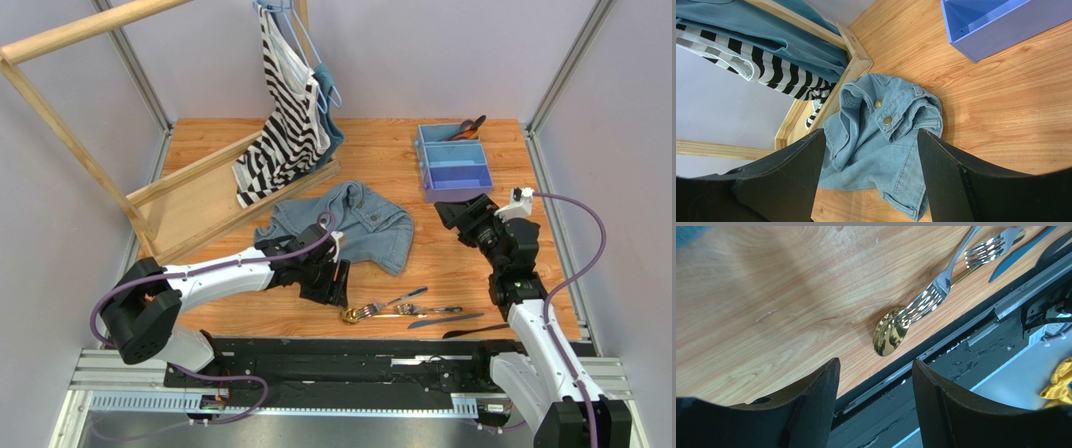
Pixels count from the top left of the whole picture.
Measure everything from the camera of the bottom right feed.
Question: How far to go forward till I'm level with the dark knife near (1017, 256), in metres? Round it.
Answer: 0.14 m

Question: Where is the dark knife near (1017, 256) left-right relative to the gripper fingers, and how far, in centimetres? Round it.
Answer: 16 cm right

